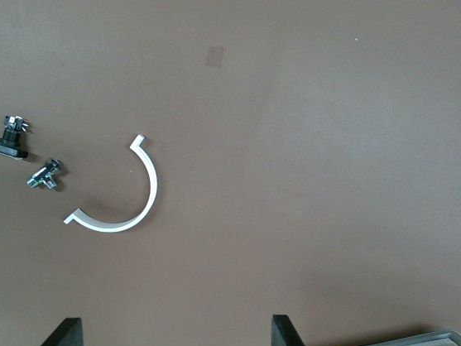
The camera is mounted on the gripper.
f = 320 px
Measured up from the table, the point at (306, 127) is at 0.0 cm.
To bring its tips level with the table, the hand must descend 38.4 cm.
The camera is 52.9 cm above the table.
